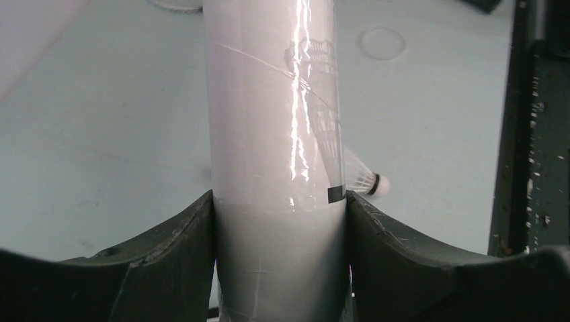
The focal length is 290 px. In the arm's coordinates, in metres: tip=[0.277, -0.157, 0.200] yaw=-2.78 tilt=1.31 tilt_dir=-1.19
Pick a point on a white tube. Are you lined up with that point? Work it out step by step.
White tube: pixel (277, 176)
Going straight down, the gripper lands at: (283, 196)
Gap right in the image ≈ 0.003 m
Gap up in the image ≈ -0.006 m, after correcting for the viewing angle (in raw pixels, the point is above the landing spot)
Image right, in the arm's axes = (cos(yaw), sin(yaw)) = (cos(-2.78), sin(-2.78)) = (-0.935, -0.354)
Image up, in the arm's axes = (-sin(yaw), cos(yaw)) = (0.354, -0.935)
Move = gap right × image right + gap up × image up = 0.003 × (-0.935, -0.354) + (-0.006) × (0.354, -0.935) = (-0.005, 0.005) m
New position = tip + move = (0.277, -0.157) + (-0.005, 0.005) = (0.272, -0.152) m
Length of the move = √((-0.005)² + 0.005²) = 0.007 m
Lined up (within 0.02 m)? 0.007 < 0.02, so yes
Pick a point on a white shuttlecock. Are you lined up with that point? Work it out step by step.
White shuttlecock: pixel (369, 184)
Going straight down, the gripper lands at: (283, 196)
Gap right in the image ≈ 0.078 m
Gap up in the image ≈ 0.065 m
Image right, in the arm's axes = (cos(yaw), sin(yaw)) = (cos(-2.78), sin(-2.78)) = (-0.935, -0.354)
Image up, in the arm's axes = (-sin(yaw), cos(yaw)) = (0.354, -0.935)
Move = gap right × image right + gap up × image up = 0.078 × (-0.935, -0.354) + 0.065 × (0.354, -0.935) = (-0.050, -0.088) m
New position = tip + move = (0.277, -0.157) + (-0.050, -0.088) = (0.227, -0.245) m
Length of the move = √((-0.050)² + (-0.088)²) = 0.101 m
Lined up (within 0.02 m)? 0.101 ≥ 0.02, so no
